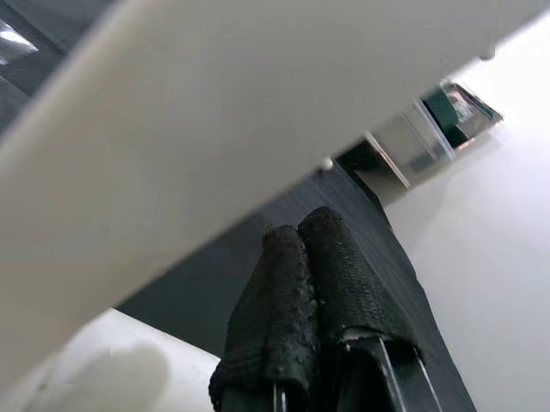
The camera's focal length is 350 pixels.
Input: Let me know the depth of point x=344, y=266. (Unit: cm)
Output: The depth is 6.8 cm.
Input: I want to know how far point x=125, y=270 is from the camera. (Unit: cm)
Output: I'd estimate 8.3 cm.
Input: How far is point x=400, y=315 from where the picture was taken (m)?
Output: I'd say 0.061 m.
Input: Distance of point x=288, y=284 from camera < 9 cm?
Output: yes
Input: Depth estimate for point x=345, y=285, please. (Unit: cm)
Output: 6.3 cm.
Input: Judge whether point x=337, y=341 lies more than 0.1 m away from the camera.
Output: no
